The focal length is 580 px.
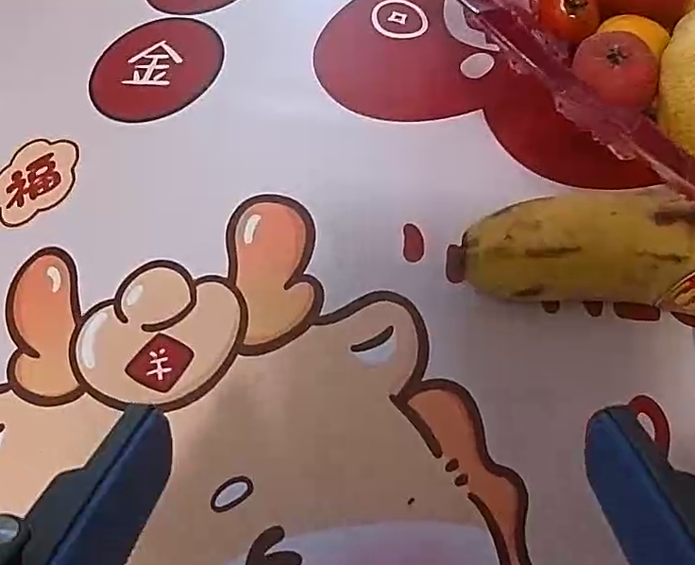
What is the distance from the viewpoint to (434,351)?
0.16 m

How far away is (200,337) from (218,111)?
0.290 feet

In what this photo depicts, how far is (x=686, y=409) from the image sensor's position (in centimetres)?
15.7

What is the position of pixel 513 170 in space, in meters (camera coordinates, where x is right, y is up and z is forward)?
(0.059, 0.040, 0.198)

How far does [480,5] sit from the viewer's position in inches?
5.15

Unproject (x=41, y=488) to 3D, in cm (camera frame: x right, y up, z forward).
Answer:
(-8.5, -5.7, 13.7)

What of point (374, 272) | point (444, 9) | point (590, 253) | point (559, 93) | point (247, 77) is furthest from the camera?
point (444, 9)

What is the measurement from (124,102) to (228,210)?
0.229 feet

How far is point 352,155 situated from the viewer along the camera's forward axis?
19.6cm

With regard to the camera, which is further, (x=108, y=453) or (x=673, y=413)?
(x=673, y=413)

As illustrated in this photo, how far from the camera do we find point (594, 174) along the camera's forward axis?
0.20m

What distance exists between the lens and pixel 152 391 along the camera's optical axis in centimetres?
15.3

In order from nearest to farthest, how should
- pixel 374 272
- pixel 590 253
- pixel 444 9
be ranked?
pixel 590 253
pixel 374 272
pixel 444 9

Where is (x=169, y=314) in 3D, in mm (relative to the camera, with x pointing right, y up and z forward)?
(-52, -9, 165)

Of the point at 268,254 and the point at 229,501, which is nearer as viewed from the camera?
the point at 229,501

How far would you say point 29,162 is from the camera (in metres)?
0.19

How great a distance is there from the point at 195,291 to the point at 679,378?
0.15 m

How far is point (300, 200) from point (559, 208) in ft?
0.27

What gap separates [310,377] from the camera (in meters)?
0.16

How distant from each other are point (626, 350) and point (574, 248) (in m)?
0.04

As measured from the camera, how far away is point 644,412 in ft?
0.51

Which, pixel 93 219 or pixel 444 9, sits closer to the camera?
pixel 93 219

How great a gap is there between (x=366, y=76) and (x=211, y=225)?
0.290 ft
